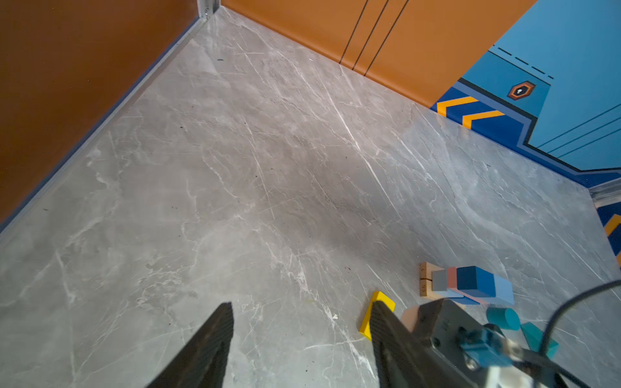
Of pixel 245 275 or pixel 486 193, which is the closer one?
pixel 245 275

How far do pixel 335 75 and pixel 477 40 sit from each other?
298 mm

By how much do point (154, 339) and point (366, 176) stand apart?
0.39 meters

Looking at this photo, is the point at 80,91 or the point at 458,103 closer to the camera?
the point at 80,91

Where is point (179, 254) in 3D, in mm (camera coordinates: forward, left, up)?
(285, 162, -79)

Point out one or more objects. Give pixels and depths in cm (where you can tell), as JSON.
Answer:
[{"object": "teal prism", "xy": [537, 335]}, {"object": "teal cylinder", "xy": [503, 318], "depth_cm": 35.1}]

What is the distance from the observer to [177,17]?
1.389ft

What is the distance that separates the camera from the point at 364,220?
15.04 inches

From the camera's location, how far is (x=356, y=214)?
382 millimetres

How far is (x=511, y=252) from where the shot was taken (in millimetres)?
450

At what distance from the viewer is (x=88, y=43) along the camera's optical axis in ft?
0.94

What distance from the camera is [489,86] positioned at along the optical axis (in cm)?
51.9

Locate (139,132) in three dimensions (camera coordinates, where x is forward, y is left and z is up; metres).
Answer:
(0.335, 0.251, 0.083)

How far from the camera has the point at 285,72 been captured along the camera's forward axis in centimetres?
47.3

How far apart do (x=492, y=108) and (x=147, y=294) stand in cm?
80.1

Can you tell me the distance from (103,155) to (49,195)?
2.85 inches

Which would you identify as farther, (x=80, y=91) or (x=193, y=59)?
(x=193, y=59)

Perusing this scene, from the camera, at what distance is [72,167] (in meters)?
0.29
